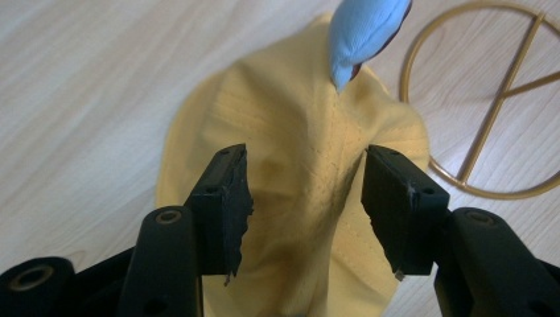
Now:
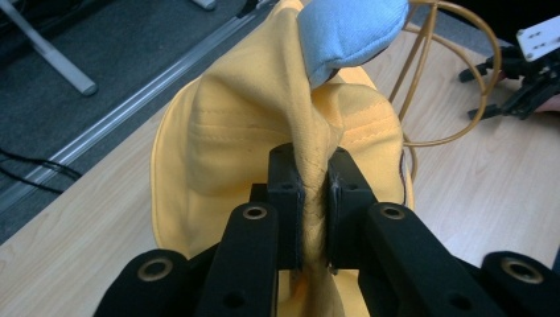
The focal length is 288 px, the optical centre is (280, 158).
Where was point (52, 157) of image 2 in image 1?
out of view
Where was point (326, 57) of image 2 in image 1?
moved
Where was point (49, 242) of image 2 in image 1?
out of view
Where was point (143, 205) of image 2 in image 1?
[64, 118]
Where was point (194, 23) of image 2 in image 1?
out of view
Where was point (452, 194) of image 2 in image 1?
out of view
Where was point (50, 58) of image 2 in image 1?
out of view
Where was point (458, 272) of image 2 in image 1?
on the gripper
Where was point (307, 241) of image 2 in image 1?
moved
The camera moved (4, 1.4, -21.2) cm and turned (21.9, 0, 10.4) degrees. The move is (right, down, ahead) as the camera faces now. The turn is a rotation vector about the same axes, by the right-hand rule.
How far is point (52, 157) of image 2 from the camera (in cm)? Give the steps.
In image 1: out of view, so can't triangulate
Depth by eye ≈ 112.6 cm
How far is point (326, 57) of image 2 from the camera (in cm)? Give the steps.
In image 1: it moved, so can't triangulate
Depth by eye ≈ 8.6 cm
